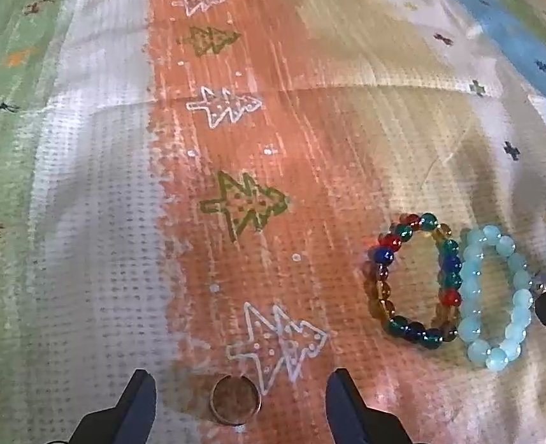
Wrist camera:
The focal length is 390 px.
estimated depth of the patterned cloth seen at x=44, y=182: 0.175 m.
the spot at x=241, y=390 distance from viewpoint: 0.141 m.
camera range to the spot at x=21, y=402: 0.121 m.
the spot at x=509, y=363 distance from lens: 0.162 m.
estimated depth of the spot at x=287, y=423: 0.137 m.
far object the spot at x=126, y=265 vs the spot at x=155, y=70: The spot at x=155, y=70.
